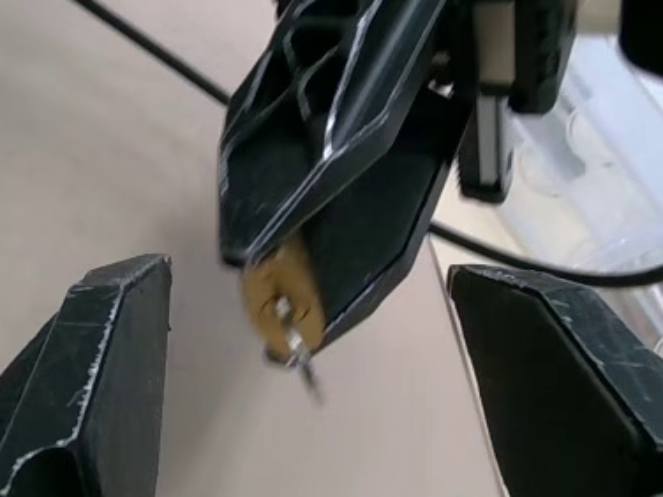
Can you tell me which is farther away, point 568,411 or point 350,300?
Between point 350,300 and point 568,411, the one that lies farther from the camera is point 350,300.
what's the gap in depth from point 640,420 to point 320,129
The front-to-back separation from point 640,420 back to point 320,129 is 3.7 centimeters.
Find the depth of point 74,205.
Measured from the camera, point 74,205 is 24.2 centimeters away.
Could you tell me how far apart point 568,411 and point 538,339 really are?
distance from point 568,411 to point 538,339 is roughly 0.9 centimeters
